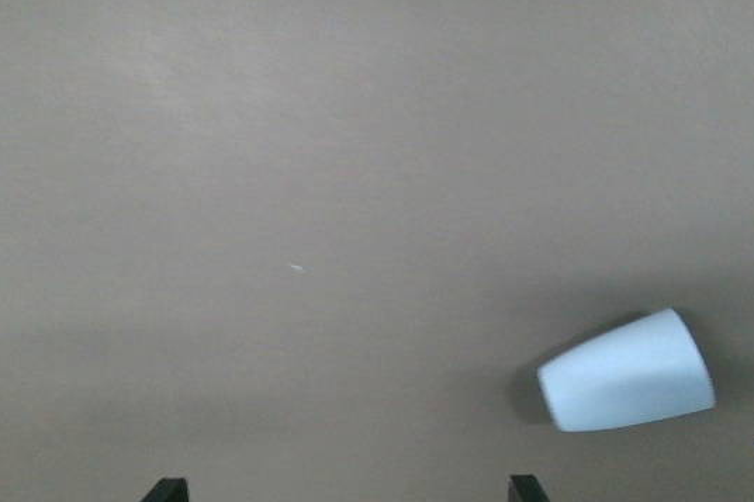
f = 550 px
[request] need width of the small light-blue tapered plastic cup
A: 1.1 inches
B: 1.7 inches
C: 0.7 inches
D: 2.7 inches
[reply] D
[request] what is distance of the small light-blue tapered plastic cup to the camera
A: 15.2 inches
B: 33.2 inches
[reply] A
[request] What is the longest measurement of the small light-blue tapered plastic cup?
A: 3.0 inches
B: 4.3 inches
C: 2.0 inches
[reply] B
